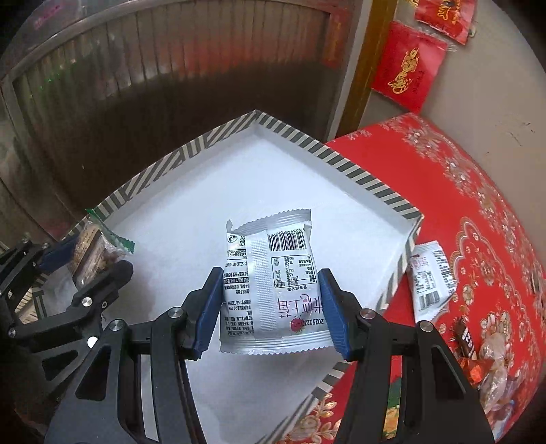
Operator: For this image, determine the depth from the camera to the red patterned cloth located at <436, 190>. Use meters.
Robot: Estimated at 0.246 m.
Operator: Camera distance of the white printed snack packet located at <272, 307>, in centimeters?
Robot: I'd say 10.1 cm.
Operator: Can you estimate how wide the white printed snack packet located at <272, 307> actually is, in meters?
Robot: 0.051 m wide.
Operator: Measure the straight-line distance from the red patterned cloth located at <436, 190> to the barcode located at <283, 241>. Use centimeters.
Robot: Best guess: 28.6 cm.
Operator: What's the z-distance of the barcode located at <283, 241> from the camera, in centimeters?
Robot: I'd estimate 11.8 cm.
